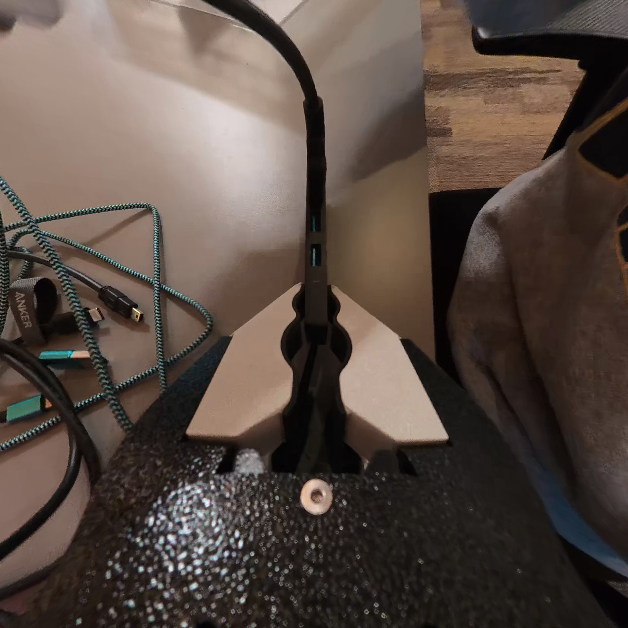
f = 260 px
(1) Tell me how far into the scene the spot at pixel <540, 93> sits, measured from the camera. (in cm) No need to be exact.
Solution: Looks like 118cm.
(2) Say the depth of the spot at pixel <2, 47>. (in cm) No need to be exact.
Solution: Depth: 29cm.
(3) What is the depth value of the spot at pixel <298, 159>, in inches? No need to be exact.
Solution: Looks like 8in.
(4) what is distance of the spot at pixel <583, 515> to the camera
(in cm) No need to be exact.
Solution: 18cm from the camera.
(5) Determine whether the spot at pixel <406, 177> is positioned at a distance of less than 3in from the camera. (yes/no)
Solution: No.
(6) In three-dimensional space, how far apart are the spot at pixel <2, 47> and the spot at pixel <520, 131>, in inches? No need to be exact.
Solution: Roughly 61in in a straight line.
